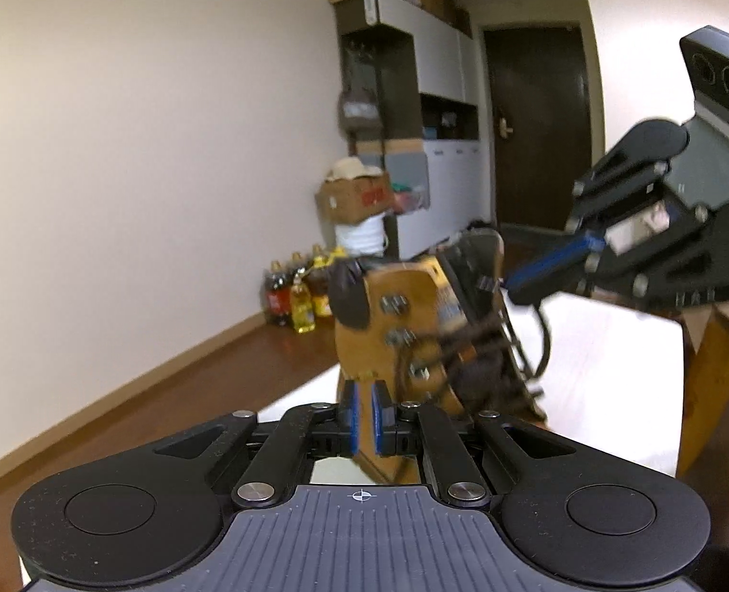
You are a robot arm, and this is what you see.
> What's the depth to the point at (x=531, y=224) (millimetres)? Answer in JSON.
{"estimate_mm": 3573}
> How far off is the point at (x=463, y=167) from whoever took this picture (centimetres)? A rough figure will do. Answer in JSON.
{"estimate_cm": 312}
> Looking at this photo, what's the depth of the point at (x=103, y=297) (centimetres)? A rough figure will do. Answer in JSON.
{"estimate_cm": 135}
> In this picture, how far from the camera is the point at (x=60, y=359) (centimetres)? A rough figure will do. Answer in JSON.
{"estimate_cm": 119}
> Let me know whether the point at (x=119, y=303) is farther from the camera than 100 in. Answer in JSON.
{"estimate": false}
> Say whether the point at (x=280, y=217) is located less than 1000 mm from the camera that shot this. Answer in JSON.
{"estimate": false}
